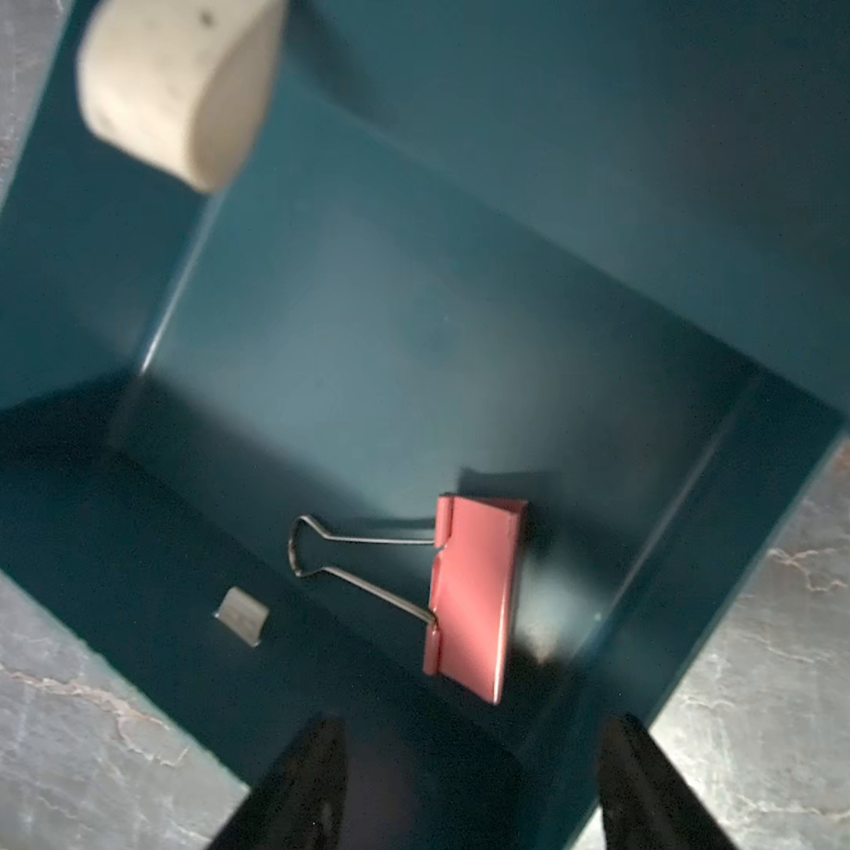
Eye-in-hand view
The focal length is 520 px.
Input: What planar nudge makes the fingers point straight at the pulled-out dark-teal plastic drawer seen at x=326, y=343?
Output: Go 0.048 m left and 0.041 m up.
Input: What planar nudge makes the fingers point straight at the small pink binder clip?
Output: Go 0.002 m right and 0.002 m up.
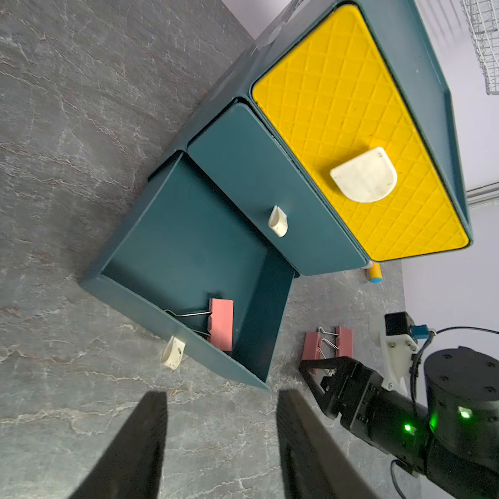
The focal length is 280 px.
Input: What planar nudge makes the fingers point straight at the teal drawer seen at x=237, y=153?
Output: Go 0.016 m right and 0.050 m up.
